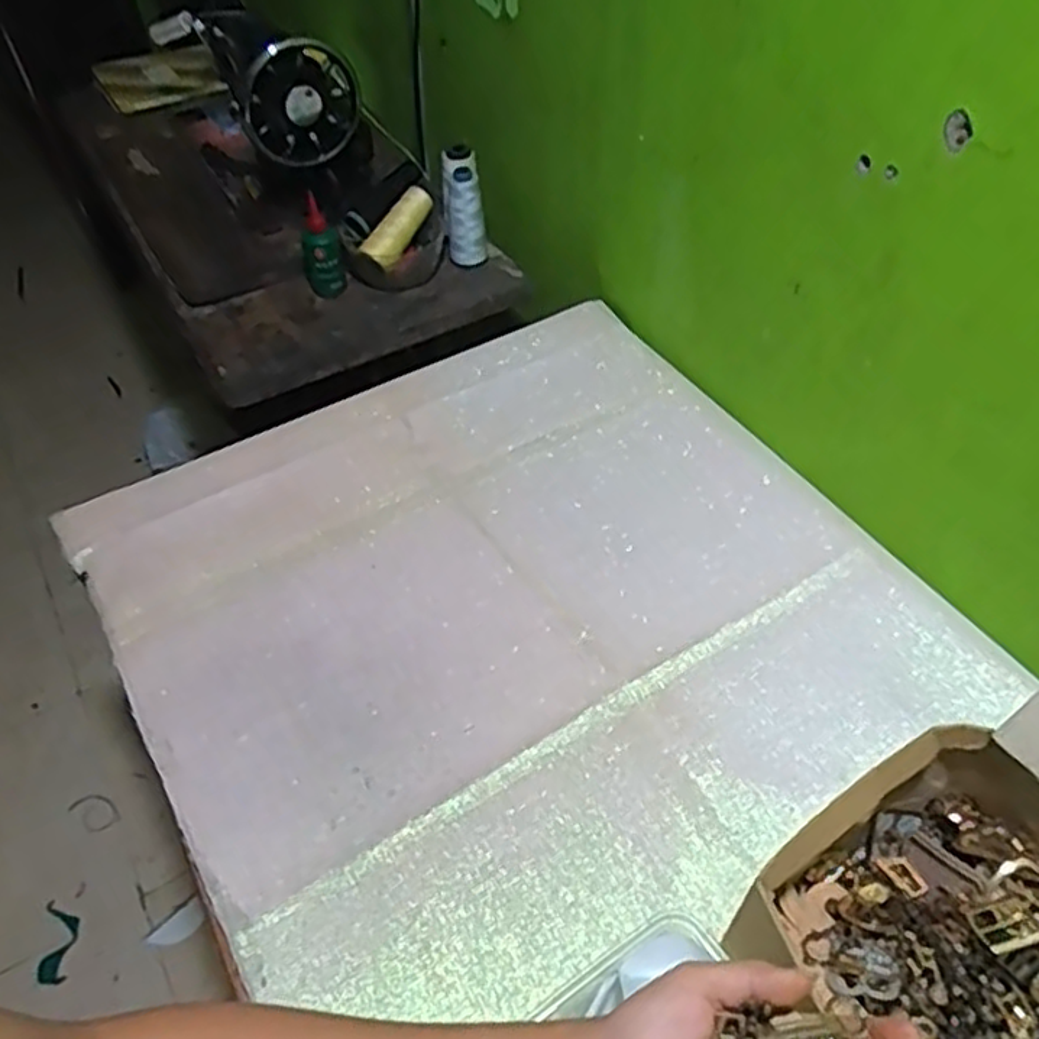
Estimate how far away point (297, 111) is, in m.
0.938
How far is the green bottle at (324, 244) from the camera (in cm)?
97.7
